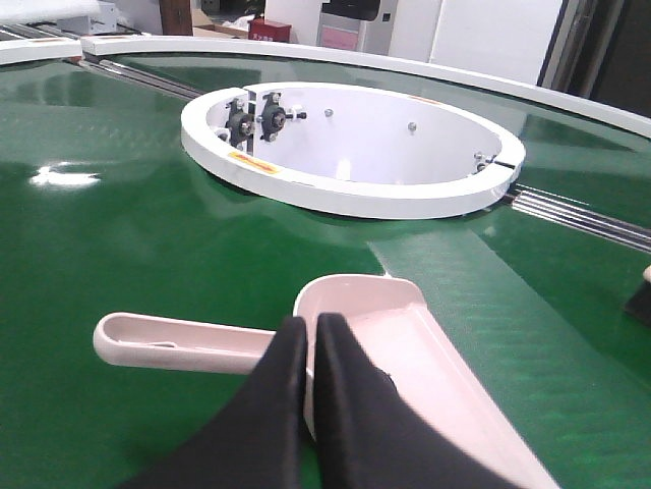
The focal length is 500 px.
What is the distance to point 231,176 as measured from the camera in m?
0.682

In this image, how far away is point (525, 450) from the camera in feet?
1.175

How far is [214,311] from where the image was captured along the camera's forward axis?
0.454m

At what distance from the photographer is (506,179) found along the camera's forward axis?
0.746 metres

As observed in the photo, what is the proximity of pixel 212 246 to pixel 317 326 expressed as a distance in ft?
1.501

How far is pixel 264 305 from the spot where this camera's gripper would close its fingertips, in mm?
357

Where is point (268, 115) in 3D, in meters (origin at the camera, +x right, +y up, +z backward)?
(-0.092, 0.226, -1.062)

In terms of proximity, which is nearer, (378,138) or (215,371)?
(215,371)

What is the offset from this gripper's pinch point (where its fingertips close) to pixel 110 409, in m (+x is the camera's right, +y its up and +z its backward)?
(-0.139, -0.098, -0.230)

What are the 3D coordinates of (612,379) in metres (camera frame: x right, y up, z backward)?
(0.262, -0.136, -0.440)

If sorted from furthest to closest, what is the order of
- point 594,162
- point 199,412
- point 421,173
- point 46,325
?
point 421,173 > point 594,162 > point 46,325 > point 199,412

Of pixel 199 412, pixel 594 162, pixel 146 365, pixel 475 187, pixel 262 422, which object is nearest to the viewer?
pixel 262 422

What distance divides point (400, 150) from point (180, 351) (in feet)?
3.111

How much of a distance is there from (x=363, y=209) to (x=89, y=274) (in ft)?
1.076

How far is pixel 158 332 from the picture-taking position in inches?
12.01

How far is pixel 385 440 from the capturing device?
0.225ft

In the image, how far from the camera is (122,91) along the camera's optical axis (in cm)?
104.3

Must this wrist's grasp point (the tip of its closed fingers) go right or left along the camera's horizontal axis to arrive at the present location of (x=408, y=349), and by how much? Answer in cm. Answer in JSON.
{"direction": "right", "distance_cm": 8.4}

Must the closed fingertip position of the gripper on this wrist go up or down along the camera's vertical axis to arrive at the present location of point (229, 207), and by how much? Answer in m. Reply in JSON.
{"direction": "up", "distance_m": 0.049}

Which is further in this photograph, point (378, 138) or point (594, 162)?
point (378, 138)

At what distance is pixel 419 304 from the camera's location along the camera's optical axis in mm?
490

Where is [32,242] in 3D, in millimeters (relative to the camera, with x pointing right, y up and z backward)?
(-283, -21, -515)

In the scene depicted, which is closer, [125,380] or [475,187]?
[125,380]

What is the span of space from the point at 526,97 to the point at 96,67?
1.164 metres

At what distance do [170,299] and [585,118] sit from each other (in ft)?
4.210

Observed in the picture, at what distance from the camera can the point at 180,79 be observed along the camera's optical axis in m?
1.195

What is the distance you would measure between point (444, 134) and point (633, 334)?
658 millimetres
